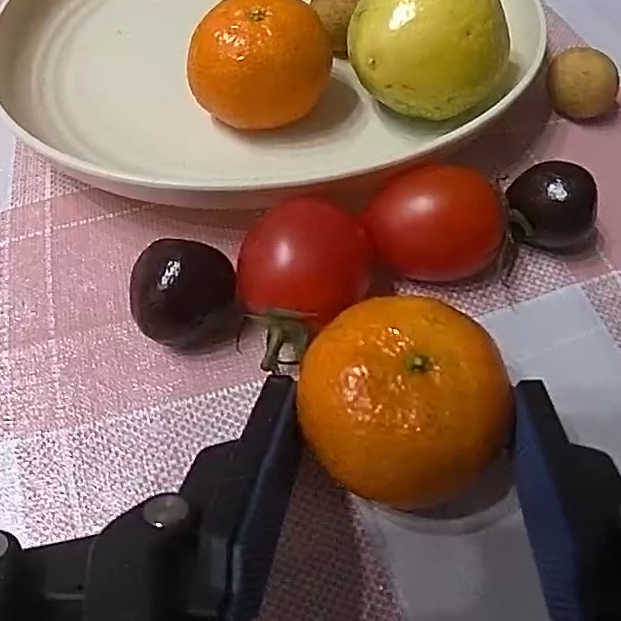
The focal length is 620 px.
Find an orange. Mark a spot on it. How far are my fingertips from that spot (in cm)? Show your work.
Where the fingertips would meet: pixel (401, 395), depth ≈ 13.1 cm
Orange: pixel (406, 408), depth ≈ 10.3 cm
Ahead = object depth − fingertip depth = 10.3 − 13.1 = -2.8 cm
Right of the fingertips ≈ 0.1 cm
Down from the fingertips ≈ -0.5 cm
Total distance = √(ahead² + right² + down²) = √((-2.8)² + 0.1² + (-0.5)²) = 2.8 cm
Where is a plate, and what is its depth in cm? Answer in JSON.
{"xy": [83, 60], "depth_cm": 19.9}
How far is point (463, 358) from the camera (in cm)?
11.0
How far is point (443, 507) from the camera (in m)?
0.122
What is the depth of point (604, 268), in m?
0.168
